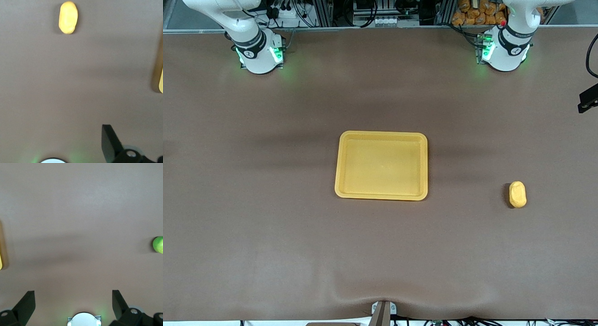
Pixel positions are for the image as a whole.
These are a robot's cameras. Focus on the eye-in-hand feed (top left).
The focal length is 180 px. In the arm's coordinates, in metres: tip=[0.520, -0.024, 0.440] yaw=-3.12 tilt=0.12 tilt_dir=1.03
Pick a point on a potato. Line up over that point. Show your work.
Potato: pixel (69, 17)
Where the gripper would land: (66, 63)
Offset right in the image ≈ 0.011 m
Offset up in the image ≈ 0.141 m
Image right, in the arm's axes = (cos(yaw), sin(yaw)) = (cos(-3.12), sin(-3.12)) = (-1.000, -0.022)
Image up, in the arm's axes = (-sin(yaw), cos(yaw)) = (0.022, -1.000)
Move = offset right × image right + offset up × image up = 0.011 × (-1.000, -0.022) + 0.141 × (0.022, -1.000) = (-0.008, -0.141) m
New position = tip + move = (0.520, -0.024) + (-0.008, -0.141) = (0.512, -0.165) m
Distance to move = √((-0.008)² + (-0.141)²) = 0.141 m
Lined up to begin with (within 0.02 m)? 0.141 ≥ 0.02, so no
